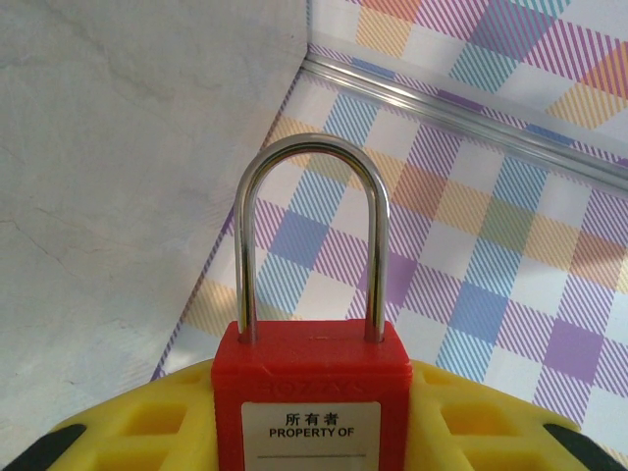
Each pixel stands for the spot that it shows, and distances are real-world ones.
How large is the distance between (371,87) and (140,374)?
64.5 cm

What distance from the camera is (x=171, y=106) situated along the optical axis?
348mm

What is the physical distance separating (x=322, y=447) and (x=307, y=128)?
734mm

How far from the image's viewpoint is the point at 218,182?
537 millimetres

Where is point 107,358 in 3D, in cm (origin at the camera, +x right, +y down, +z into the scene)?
(-22.2, 13.5, 42.3)

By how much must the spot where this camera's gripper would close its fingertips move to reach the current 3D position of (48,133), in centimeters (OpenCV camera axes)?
(-15.8, -9.7, 13.7)

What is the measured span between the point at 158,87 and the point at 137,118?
0.107 ft

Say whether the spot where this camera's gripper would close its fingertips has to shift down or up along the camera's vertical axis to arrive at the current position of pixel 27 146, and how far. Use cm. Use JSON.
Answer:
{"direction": "up", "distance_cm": 8.7}

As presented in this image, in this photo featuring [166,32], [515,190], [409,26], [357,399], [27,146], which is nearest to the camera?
[357,399]

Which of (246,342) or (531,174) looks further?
(531,174)

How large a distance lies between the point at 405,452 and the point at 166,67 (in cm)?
33.2

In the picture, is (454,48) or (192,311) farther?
(192,311)

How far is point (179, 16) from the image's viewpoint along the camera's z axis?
1.002 ft

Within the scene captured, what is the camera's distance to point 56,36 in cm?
21.0

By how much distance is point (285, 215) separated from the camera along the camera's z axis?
0.729 meters

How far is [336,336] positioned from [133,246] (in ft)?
1.144

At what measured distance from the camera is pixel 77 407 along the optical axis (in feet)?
1.310

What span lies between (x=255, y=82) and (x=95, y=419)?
1.716 ft

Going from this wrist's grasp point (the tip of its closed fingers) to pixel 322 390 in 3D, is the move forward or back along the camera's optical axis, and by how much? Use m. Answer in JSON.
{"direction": "back", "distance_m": 0.018}

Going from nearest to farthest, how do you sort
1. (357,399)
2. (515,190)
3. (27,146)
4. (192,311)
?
(357,399)
(27,146)
(192,311)
(515,190)

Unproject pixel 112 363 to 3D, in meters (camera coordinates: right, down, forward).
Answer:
(-0.225, 0.145, 0.438)

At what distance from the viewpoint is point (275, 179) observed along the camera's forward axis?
29.23 inches

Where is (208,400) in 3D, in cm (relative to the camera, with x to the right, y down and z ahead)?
(-1.9, 3.0, 7.1)

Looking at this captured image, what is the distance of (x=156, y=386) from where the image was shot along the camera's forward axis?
0.076 meters

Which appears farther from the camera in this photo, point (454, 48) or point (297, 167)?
point (297, 167)

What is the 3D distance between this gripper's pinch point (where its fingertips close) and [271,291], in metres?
0.613

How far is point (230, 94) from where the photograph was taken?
0.459m
